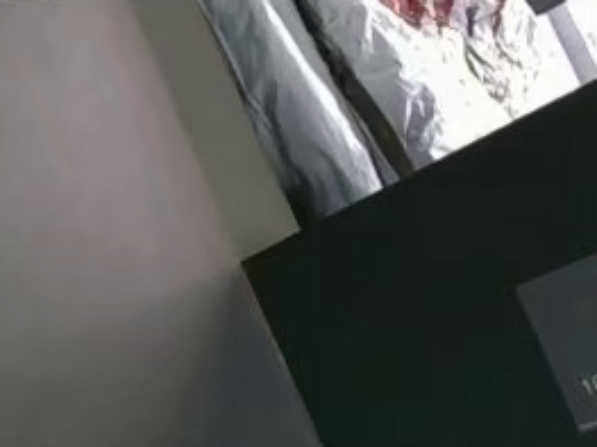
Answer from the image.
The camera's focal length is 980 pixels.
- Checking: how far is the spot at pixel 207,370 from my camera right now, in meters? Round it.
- 0.32 metres
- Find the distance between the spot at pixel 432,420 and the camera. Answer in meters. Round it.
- 0.33 metres
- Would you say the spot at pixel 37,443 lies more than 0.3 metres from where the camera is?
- nope
